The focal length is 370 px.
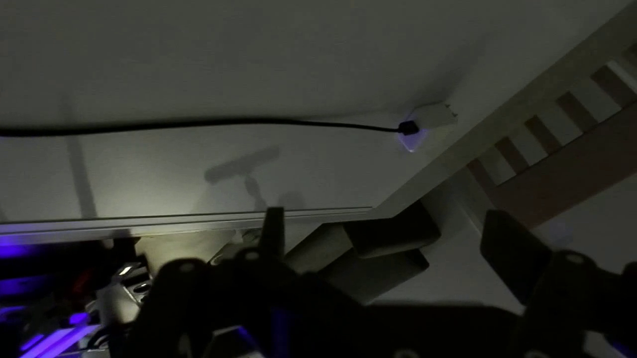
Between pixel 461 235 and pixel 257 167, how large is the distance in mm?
1363

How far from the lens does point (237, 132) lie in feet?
0.90

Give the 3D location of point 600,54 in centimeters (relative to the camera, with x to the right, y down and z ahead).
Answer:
(37.3, -16.7, 48.5)

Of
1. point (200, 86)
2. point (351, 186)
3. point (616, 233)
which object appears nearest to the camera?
point (200, 86)

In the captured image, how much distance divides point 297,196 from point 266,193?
0.165ft

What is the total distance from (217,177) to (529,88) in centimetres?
40.7

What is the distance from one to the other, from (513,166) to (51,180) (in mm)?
783

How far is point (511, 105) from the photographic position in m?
0.49

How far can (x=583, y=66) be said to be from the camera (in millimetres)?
494

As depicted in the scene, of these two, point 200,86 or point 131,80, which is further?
point 200,86

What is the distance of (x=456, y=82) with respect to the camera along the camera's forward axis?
0.36 metres

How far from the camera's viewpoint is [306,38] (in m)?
0.23

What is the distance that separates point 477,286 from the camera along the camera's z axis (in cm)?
149.1

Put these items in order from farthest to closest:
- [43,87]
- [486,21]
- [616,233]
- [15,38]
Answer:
1. [616,233]
2. [486,21]
3. [43,87]
4. [15,38]

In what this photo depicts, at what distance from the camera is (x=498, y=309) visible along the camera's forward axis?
0.10 m

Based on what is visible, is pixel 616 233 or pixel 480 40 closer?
pixel 480 40

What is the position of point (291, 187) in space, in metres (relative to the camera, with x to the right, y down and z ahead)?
(-0.031, 0.007, 0.390)

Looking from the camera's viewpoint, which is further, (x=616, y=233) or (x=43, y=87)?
(x=616, y=233)

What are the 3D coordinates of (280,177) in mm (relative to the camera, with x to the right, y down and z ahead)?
(-39, -3, 363)

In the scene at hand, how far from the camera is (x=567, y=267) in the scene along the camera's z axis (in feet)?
0.36

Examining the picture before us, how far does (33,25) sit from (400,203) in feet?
1.93

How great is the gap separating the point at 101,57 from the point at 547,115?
2.567 ft

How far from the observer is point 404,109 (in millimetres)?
361
